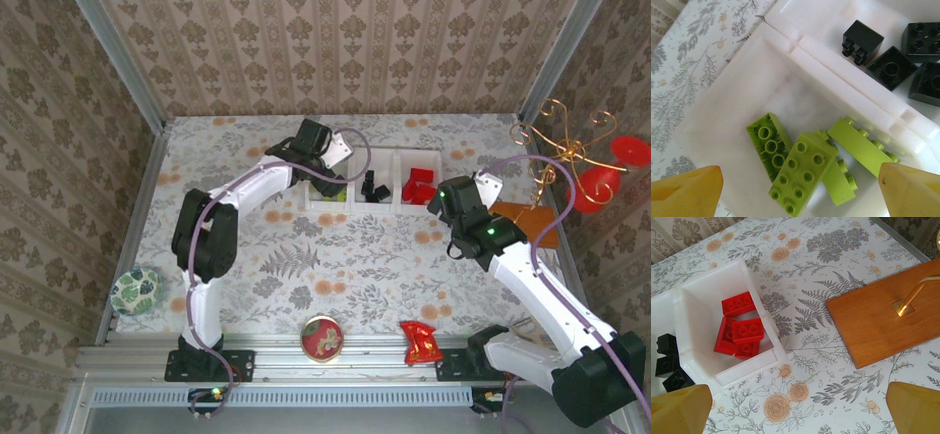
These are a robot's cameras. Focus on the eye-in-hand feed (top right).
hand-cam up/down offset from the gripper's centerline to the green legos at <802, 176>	down 34 mm
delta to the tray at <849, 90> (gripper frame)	right 32 mm; up 33 mm; forward 38 mm
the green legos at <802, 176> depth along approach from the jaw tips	30 mm
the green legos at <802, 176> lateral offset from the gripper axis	right 2 mm
